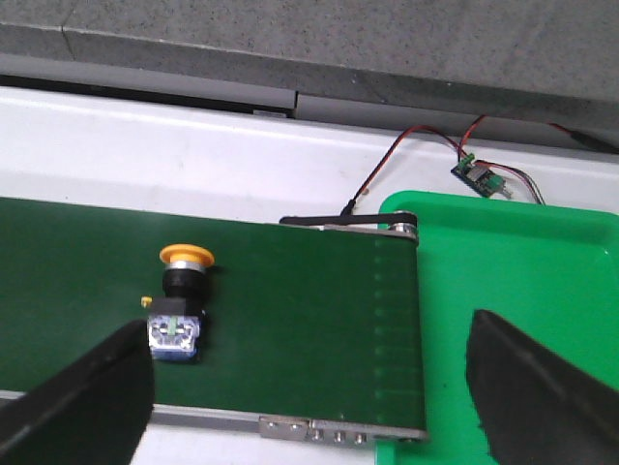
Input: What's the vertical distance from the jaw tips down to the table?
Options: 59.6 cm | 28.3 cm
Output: 28.3 cm
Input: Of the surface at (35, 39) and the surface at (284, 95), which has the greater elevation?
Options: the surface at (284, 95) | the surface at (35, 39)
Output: the surface at (35, 39)
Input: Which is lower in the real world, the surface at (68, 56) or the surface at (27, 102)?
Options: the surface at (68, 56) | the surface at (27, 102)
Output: the surface at (27, 102)
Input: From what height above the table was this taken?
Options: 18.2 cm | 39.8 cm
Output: 39.8 cm
